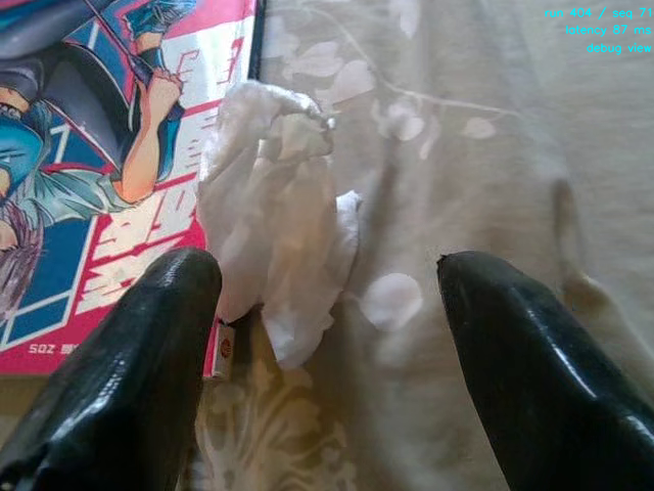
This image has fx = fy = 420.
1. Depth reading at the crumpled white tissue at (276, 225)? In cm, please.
11.8 cm
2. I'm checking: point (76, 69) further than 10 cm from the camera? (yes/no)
yes
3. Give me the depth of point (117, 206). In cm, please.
15.1 cm
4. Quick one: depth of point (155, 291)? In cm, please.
7.2 cm
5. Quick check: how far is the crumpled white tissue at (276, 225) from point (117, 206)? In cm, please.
7.1 cm
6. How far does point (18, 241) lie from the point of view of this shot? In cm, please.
14.6 cm
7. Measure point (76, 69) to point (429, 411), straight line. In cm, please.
19.4 cm
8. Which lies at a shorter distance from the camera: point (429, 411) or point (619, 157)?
point (429, 411)
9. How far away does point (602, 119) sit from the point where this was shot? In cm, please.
17.2 cm
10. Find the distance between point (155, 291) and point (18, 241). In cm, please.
10.9 cm
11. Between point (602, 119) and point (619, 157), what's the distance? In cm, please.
1.8 cm
